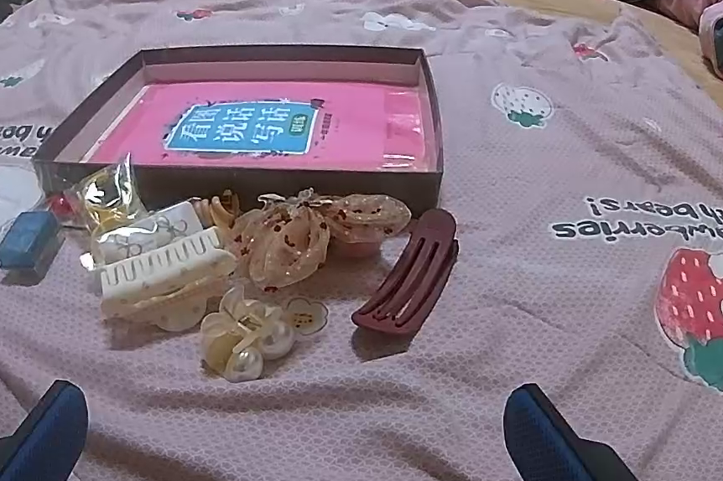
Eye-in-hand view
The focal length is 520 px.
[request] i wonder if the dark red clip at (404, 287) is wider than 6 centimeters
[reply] Nope.
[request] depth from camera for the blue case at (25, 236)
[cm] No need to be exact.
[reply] Approx. 30 centimeters.
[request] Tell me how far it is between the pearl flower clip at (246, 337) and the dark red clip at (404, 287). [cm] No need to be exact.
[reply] Approx. 9 centimeters.
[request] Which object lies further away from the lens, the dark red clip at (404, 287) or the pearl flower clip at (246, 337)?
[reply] The dark red clip.
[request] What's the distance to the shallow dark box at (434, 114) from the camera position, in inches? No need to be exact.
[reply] Approx. 15 inches.
